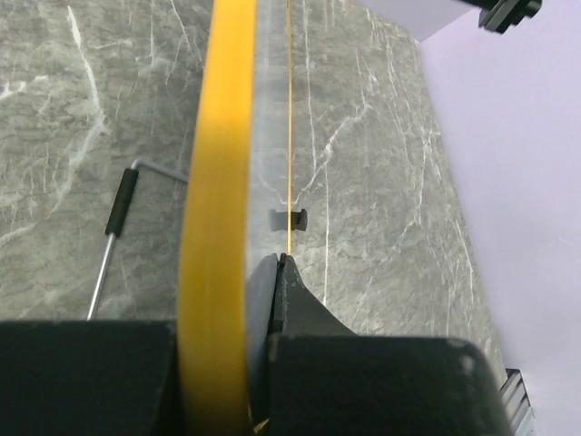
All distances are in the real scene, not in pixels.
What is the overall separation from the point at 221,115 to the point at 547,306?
78.5cm

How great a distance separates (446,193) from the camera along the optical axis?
25.83 inches

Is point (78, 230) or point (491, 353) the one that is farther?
point (491, 353)

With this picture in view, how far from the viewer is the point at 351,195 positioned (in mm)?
457

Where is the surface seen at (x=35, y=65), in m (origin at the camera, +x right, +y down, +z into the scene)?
(-0.176, -0.108, 0.245)

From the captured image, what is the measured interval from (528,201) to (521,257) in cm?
10.8

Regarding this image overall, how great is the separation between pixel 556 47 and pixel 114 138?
2.337 ft

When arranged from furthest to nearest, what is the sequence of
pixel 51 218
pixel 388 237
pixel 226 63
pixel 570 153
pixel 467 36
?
pixel 467 36, pixel 570 153, pixel 388 237, pixel 51 218, pixel 226 63

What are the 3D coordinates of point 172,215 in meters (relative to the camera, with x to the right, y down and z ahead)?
(-0.095, -0.004, 0.287)

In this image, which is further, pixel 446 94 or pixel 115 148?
pixel 446 94

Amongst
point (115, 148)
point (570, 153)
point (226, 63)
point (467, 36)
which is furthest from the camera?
point (467, 36)

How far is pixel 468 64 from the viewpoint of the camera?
0.699 metres

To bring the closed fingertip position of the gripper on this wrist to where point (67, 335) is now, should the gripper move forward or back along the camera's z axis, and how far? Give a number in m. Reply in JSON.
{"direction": "back", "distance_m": 0.117}

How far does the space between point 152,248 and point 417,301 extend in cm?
38.2

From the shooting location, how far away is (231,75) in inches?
2.56

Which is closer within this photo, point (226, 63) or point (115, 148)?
point (226, 63)

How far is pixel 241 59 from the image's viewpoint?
0.068m

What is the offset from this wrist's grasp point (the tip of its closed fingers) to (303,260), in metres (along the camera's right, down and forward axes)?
(0.021, 0.024, 0.225)

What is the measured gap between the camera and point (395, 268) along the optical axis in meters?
0.486

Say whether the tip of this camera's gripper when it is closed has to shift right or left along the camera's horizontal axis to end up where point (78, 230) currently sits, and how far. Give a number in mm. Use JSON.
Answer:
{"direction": "left", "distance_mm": 137}

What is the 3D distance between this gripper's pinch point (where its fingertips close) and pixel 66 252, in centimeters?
16.3

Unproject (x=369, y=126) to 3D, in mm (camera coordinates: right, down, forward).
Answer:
(120, -139, 525)

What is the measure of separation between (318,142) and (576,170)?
48.0 cm

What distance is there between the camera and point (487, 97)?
682 mm

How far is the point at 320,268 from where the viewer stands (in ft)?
1.273

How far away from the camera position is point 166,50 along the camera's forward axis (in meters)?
0.319

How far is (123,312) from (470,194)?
27.09 inches
